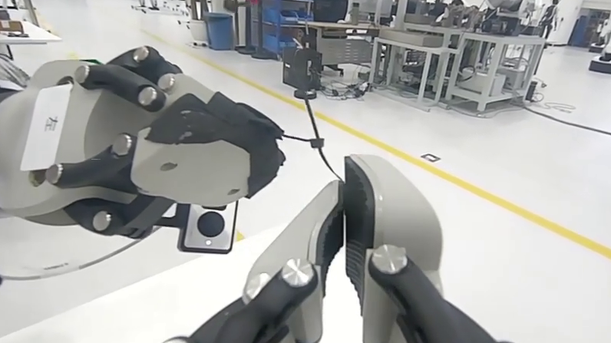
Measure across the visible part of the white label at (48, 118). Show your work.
True size: about 3.7 cm
Opposite edges: (36, 169), (56, 86)
Size in the image = sqrt((56 - 36)^2 + (169 - 86)^2) = 85 px
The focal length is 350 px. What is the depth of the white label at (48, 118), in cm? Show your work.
Depth = focal length * true size / size in the image = 350 * 3.7 / 85 = 15.2 cm
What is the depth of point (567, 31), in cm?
592.7
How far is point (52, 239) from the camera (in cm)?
141.9
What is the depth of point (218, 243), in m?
0.240
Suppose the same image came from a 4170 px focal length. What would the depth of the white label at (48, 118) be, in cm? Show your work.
Depth = focal length * true size / size in the image = 4170 * 3.7 / 85 = 181.5 cm
